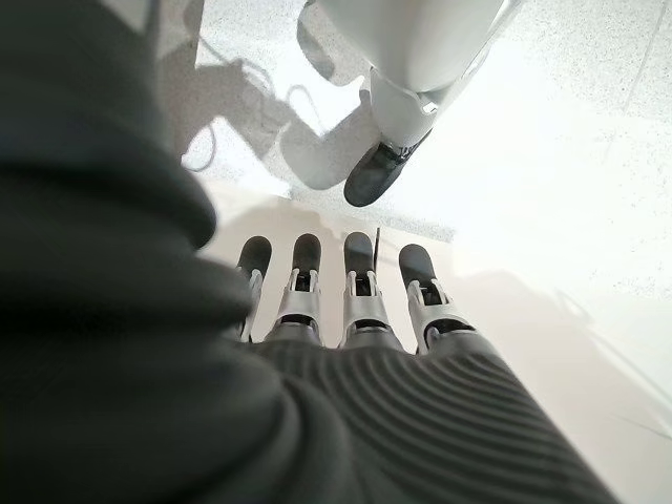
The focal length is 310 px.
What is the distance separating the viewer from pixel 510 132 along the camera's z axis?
0.49 metres

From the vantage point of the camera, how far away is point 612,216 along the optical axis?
1.581 feet

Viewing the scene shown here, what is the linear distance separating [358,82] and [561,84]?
0.30 meters

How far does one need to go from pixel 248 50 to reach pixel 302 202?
25.5cm

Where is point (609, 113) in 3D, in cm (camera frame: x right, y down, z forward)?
(44.7, -21.0, 45.5)

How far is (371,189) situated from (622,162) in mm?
383

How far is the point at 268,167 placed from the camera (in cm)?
55.2

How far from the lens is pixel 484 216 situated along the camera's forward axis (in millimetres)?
523

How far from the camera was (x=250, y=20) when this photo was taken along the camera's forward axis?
48.7 cm

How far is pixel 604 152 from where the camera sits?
46.8 cm

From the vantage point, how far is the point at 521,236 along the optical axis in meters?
0.52

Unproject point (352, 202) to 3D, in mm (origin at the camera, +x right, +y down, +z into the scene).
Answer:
(69, -84, 500)

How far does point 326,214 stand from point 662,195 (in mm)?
515

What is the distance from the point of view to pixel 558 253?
1.669 feet

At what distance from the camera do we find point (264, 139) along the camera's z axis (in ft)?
1.76

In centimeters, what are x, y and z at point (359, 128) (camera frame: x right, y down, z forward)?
(7.9, -19.7, 48.7)

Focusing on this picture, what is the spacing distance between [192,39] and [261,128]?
18.7 centimetres

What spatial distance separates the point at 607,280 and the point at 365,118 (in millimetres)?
467
